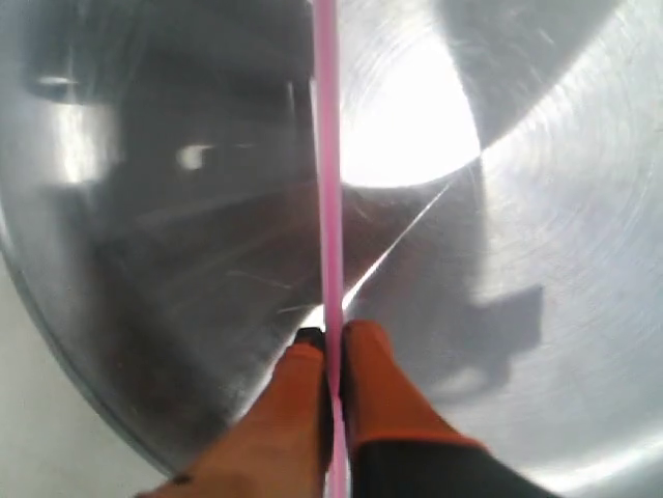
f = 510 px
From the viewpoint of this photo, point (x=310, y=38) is 13.5 cm away.
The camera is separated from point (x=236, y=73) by 13.9 cm.
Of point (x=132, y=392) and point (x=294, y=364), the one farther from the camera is point (x=132, y=392).
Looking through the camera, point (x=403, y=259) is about 15.1 cm away.
